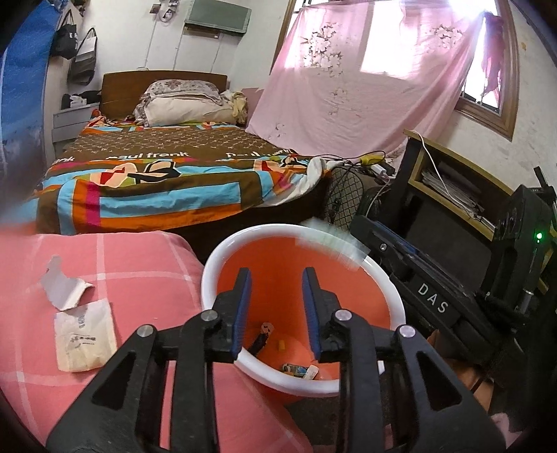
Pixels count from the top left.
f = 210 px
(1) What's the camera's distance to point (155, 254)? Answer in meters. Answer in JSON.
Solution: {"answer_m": 0.230}
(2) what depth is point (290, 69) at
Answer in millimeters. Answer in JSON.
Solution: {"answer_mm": 1276}
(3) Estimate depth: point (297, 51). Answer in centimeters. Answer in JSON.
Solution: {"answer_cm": 119.9}
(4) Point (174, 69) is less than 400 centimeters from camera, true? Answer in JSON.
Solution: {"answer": true}
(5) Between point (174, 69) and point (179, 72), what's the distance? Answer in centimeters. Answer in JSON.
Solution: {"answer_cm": 11.0}
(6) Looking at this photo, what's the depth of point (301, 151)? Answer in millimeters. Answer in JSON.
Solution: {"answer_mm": 1309}
